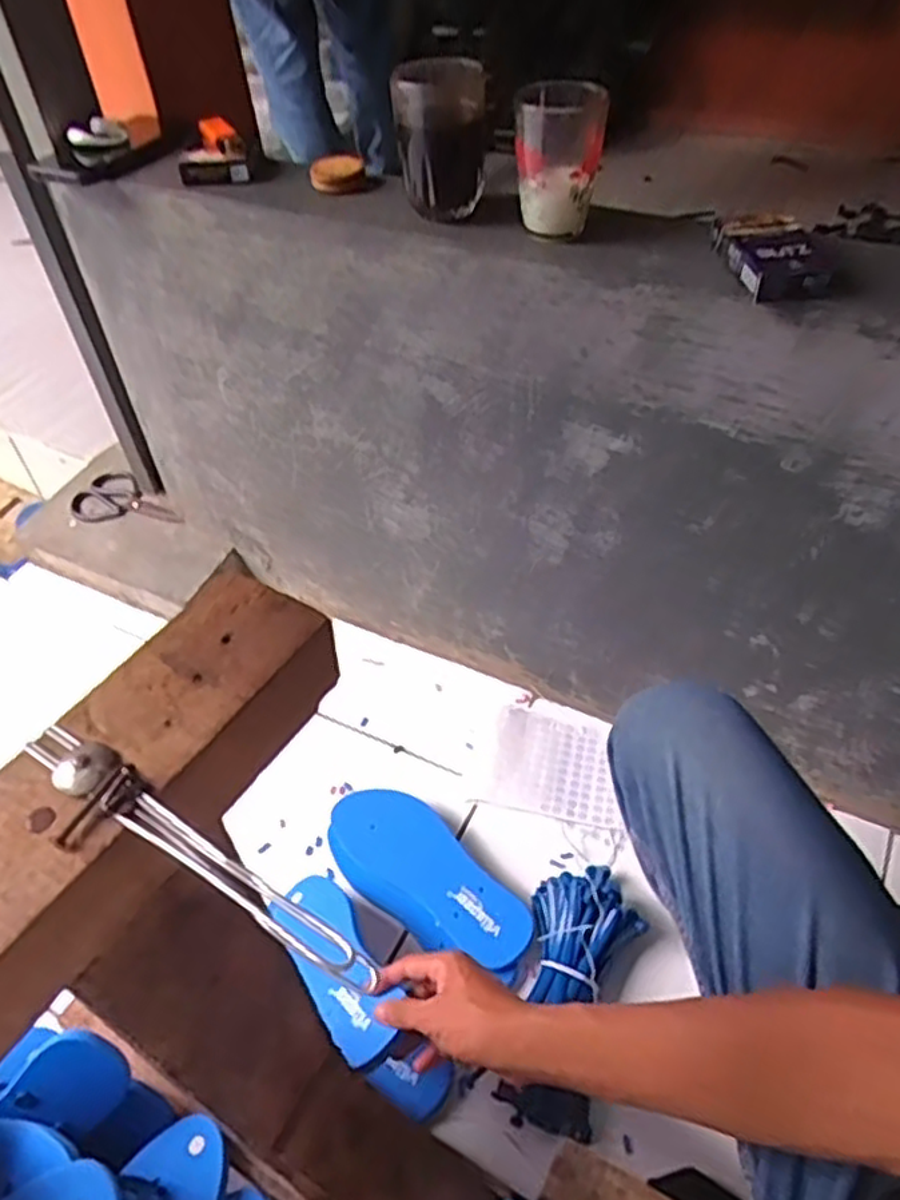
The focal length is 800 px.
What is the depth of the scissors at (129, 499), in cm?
117.0
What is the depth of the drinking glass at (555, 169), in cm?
60.9
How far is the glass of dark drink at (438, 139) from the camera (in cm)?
64.4
